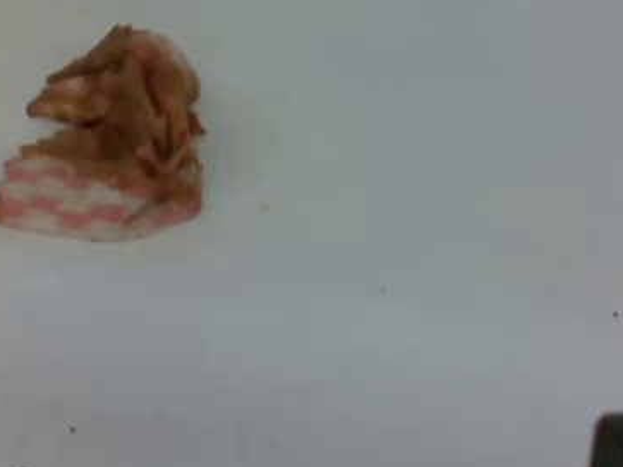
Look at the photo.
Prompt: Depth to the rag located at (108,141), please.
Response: About 39.9 centimeters

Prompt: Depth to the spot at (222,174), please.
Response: About 43.1 centimeters

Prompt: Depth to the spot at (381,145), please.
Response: About 47.0 centimeters

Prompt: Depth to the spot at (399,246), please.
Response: About 42.1 centimeters

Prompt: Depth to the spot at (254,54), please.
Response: About 50.6 centimeters

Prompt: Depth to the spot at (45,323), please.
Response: About 35.1 centimeters

